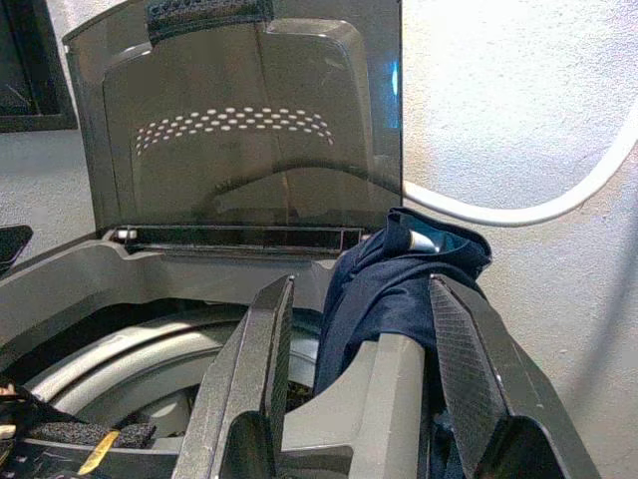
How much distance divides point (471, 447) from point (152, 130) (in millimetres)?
534

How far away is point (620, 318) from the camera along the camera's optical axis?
1.778ft

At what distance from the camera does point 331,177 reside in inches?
18.23

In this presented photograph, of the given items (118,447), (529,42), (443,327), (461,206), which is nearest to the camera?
(443,327)

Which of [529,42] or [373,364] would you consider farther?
[529,42]

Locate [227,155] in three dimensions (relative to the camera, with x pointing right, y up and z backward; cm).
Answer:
(-11.1, 9.5, -50.2)

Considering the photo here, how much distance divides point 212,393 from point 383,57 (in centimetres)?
40.7

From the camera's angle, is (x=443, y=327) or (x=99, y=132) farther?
(x=99, y=132)

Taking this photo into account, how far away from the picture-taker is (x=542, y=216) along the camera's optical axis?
0.40 m

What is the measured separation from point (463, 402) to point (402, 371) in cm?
16.5

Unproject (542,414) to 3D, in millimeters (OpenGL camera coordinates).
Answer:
(37, -30, -65)

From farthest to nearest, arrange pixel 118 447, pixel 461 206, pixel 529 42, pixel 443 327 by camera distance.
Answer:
pixel 529 42, pixel 461 206, pixel 118 447, pixel 443 327

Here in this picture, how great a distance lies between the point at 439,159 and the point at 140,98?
40.5 centimetres

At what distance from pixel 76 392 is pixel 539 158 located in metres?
0.66

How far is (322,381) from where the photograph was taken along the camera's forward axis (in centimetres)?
33.1

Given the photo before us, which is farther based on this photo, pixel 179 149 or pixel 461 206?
pixel 179 149

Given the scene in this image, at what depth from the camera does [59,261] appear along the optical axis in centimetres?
50.5

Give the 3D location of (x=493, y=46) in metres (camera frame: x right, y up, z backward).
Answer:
(0.225, 0.236, -0.513)

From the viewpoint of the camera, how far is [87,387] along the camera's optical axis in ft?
1.64

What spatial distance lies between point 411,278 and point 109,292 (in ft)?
1.39

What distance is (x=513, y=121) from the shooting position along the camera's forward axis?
529 mm

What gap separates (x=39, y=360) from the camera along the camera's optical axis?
0.47 meters

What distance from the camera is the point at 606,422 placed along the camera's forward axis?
0.59m
